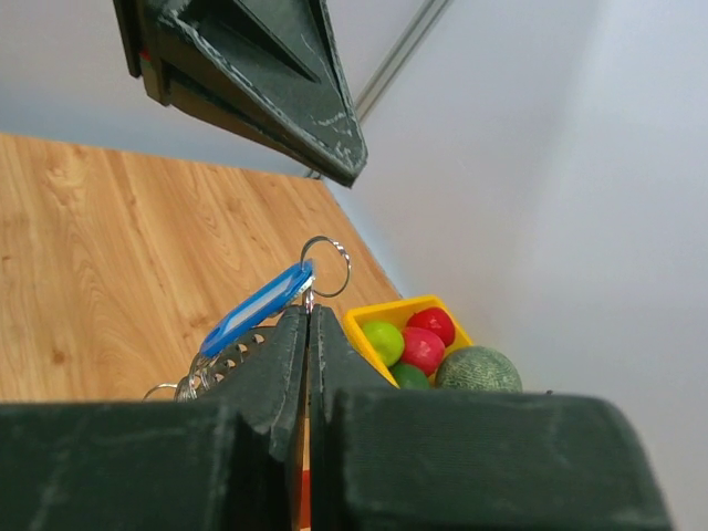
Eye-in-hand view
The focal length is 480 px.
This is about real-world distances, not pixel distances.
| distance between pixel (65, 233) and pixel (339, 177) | 49.5 cm |
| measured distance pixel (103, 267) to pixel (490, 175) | 60.6 cm |
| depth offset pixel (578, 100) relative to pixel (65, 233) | 18.7 cm |
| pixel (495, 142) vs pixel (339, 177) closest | pixel (339, 177) |
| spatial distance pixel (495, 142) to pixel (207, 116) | 70.1 cm |
